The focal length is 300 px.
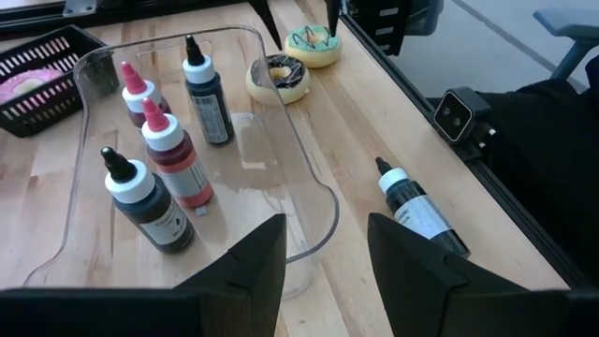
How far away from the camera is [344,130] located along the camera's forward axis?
0.363 metres

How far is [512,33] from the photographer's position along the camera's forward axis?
203.7cm

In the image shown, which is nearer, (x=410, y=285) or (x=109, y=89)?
(x=410, y=285)

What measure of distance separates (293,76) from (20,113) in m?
0.312

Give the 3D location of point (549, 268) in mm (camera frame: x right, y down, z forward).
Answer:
(215, 84, 260)

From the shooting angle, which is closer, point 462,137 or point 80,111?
point 462,137

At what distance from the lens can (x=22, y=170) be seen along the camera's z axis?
0.328m

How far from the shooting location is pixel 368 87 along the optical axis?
0.413 meters

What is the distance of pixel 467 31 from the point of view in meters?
2.050

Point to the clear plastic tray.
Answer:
(309, 183)

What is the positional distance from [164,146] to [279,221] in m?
0.168

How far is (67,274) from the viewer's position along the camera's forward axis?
259 mm

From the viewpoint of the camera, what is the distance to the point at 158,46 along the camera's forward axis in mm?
473

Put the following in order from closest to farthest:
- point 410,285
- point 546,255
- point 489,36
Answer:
point 410,285, point 546,255, point 489,36

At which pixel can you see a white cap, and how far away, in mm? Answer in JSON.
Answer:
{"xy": [394, 180], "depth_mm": 284}

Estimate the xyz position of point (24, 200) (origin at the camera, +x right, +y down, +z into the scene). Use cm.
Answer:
(-28.2, 3.0, 30.5)

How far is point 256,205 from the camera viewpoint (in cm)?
30.1

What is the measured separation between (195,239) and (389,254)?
0.232 m

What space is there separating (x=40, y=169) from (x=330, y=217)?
0.320 metres
